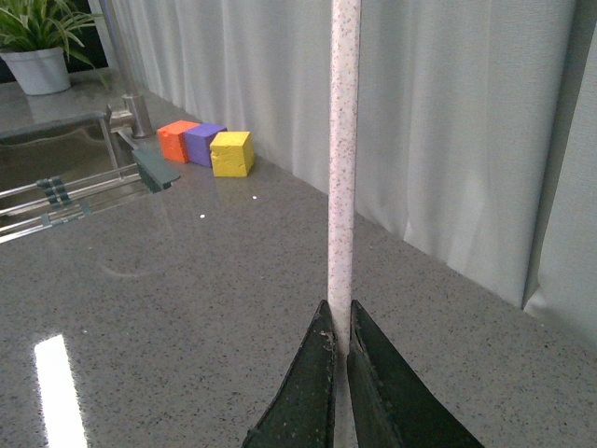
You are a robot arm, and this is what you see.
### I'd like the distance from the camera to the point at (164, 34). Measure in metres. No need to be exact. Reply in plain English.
The point at (164, 34) lies at roughly 0.88 m from the camera.

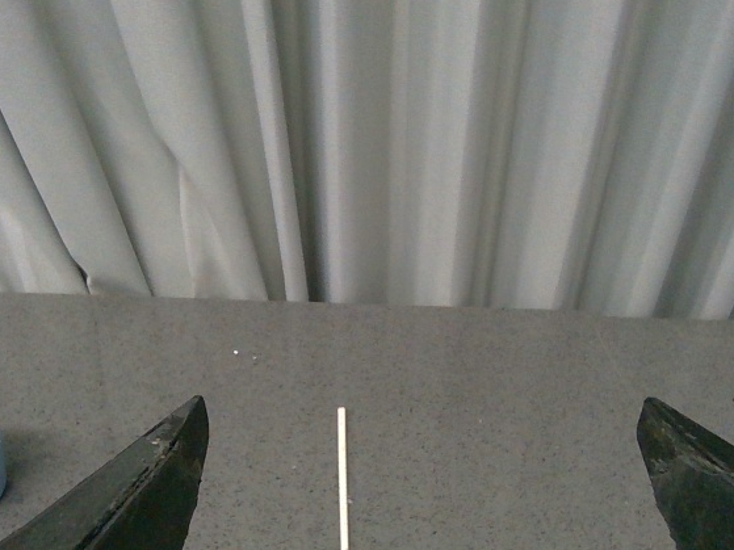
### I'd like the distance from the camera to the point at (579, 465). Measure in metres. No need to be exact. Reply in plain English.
The point at (579, 465) lies at roughly 0.44 m from the camera.

